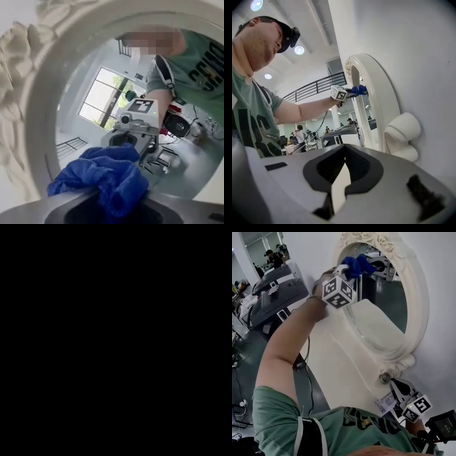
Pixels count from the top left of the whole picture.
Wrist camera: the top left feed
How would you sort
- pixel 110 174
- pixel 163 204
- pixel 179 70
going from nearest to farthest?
pixel 163 204, pixel 110 174, pixel 179 70

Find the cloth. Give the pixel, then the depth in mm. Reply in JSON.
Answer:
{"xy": [110, 176], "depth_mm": 81}

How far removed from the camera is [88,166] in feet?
0.296

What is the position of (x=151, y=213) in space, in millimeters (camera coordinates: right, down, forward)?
(30, 72, 51)

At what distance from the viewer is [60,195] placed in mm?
63

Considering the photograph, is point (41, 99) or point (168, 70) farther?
point (168, 70)

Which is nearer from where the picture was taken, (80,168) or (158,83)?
(80,168)

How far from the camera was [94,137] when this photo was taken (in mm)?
5075

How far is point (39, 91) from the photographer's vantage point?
8.7 centimetres

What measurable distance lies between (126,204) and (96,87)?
554.7 cm

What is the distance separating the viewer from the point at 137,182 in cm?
7.7

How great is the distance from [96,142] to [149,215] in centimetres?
525.5

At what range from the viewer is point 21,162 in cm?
8.2

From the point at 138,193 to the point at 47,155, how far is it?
0.353 ft

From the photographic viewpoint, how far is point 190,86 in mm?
473

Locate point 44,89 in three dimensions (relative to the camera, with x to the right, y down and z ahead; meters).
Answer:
(-0.064, -0.023, 0.091)

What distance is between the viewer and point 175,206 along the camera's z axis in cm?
5.0
